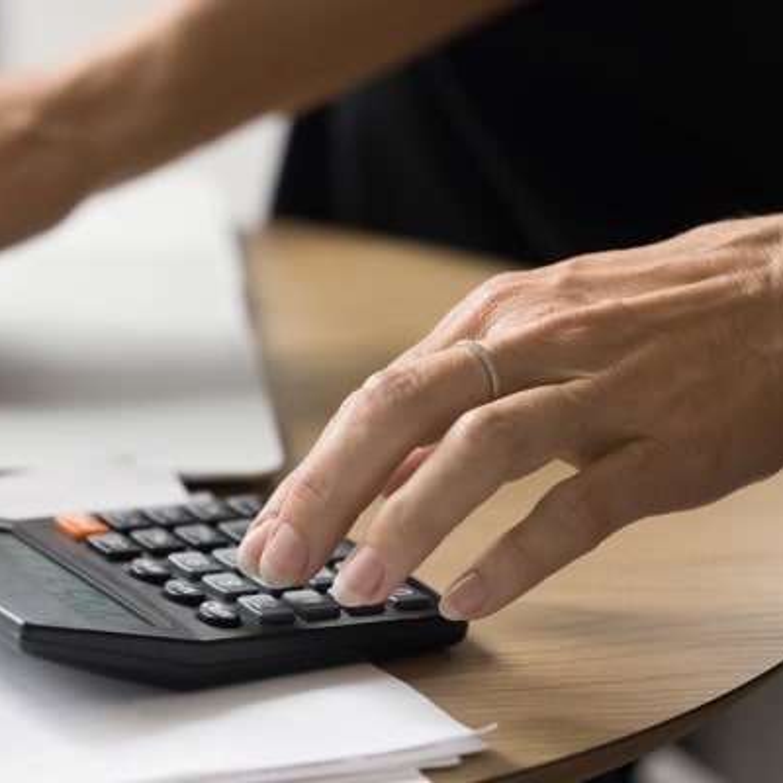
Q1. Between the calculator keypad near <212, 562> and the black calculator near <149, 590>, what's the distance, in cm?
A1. 2.1 cm

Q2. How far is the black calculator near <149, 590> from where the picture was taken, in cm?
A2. 76.0 cm

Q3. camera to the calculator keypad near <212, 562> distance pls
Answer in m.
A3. 0.774 m

